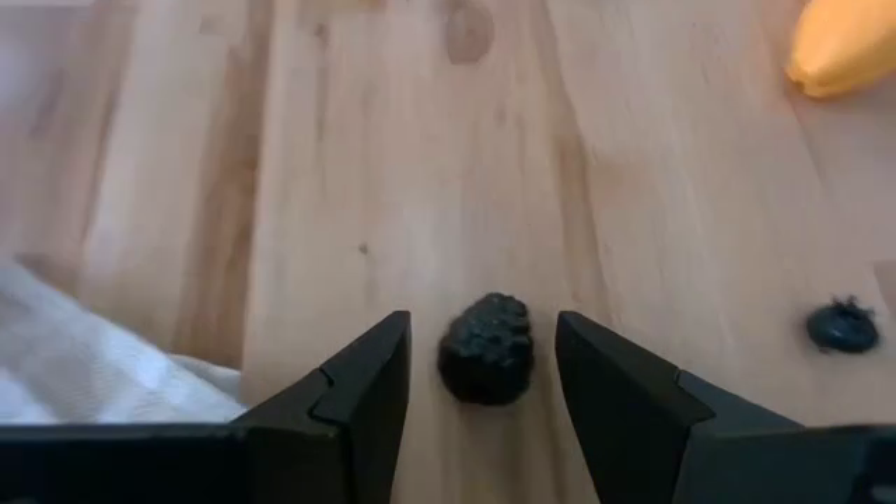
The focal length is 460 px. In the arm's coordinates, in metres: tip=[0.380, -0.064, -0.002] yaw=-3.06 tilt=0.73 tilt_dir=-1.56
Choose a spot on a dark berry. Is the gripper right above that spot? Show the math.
Dark berry: pixel (487, 349)
Where the gripper would land: (492, 335)
Gap right in the image ≈ -0.002 m
Gap up in the image ≈ -0.004 m
Image right, in the arm's axes = (cos(yaw), sin(yaw)) = (cos(-3.06), sin(-3.06)) = (-0.997, -0.082)
Image up, in the arm's axes = (-sin(yaw), cos(yaw)) = (0.082, -0.997)
Move = gap right × image right + gap up × image up = -0.002 × (-0.997, -0.082) + (-0.004) × (0.082, -0.997) = (0.002, 0.004) m
Target = tip + move = (0.380, -0.064) + (0.002, 0.004) = (0.382, -0.060) m
Length of the move = √(0.002² + 0.004²) = 0.004 m
Lined up (within 0.02 m)? 0.004 < 0.02, so yes
